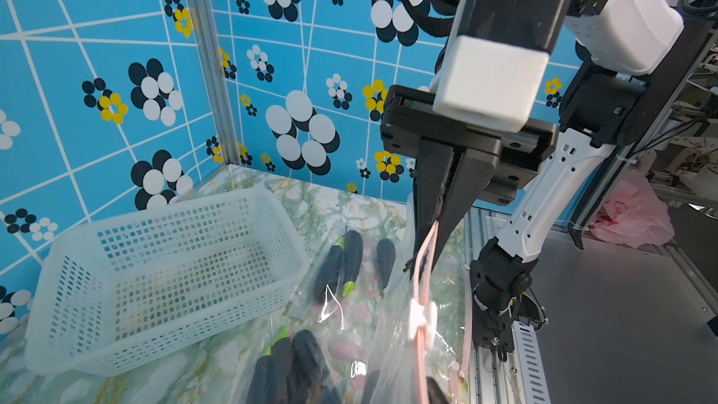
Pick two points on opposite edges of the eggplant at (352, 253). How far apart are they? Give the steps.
Real size ≈ 13.5 cm
Opposite edges: (352, 291), (353, 230)
Size in the image = √((353 − 352)² + (291 − 230)²) = 61 px
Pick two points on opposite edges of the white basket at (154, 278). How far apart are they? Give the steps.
Real size ≈ 25.3 cm
Opposite edges: (128, 213), (181, 347)
Size in the image = √((181 − 128)² + (347 − 213)²) = 144 px
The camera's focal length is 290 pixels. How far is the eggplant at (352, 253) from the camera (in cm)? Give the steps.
Distance = focal length × real size / size in the image = 290 × 13.5 / 61 = 64.2 cm
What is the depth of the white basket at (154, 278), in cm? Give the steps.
Distance = focal length × real size / size in the image = 290 × 25.3 / 144 = 51.0 cm
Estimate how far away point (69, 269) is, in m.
0.455
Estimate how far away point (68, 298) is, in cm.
43.0
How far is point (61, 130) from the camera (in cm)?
49.6
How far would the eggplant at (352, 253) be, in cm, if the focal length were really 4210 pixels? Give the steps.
Distance = focal length × real size / size in the image = 4210 × 13.5 / 61 = 931.7 cm
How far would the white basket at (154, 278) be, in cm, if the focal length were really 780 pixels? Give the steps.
Distance = focal length × real size / size in the image = 780 × 25.3 / 144 = 137.0 cm
